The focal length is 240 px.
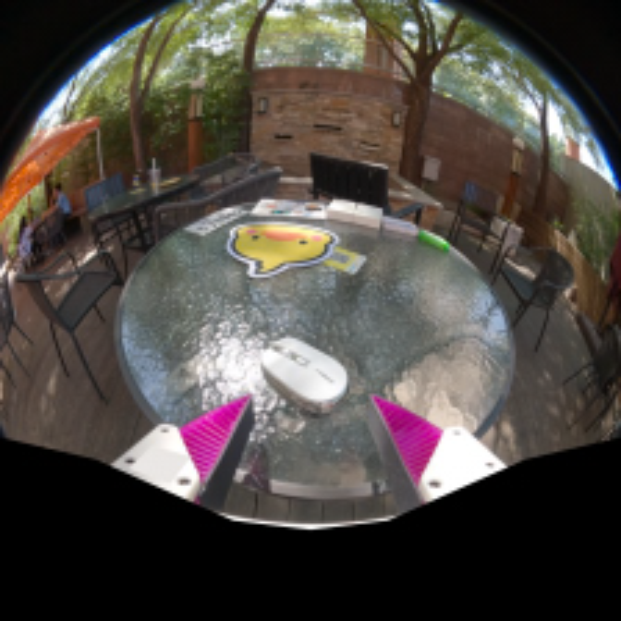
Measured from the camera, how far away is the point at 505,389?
24.9cm

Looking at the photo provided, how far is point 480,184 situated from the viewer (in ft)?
11.624

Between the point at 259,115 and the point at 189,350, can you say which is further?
the point at 259,115

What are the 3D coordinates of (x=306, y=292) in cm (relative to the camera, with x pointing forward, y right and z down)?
(37.4, -0.7, -2.7)

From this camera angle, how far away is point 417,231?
0.614 meters

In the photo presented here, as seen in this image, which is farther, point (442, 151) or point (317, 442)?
point (442, 151)

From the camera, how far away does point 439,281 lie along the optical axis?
44.4 centimetres

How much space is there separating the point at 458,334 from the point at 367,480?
270 millimetres

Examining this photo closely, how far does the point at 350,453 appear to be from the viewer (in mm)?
196

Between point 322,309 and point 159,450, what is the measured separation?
293 mm

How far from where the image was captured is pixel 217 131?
2.663m

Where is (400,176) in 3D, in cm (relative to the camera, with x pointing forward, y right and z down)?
(359.3, 157.8, -235.3)

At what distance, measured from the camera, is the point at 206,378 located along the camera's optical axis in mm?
244

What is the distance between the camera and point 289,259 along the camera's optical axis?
445mm

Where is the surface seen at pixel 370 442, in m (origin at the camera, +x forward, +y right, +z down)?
(0.205, 0.057, 0.128)

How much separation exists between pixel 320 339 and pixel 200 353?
0.149 meters

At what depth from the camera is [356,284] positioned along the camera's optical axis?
15.94 inches

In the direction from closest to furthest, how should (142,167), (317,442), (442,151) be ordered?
(317,442), (142,167), (442,151)

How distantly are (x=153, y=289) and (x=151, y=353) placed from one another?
14.5 centimetres

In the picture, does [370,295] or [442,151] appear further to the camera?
[442,151]

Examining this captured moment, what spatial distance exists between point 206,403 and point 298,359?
0.109 metres

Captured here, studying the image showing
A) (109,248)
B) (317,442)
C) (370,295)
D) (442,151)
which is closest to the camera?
(317,442)

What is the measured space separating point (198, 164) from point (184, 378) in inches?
151.52
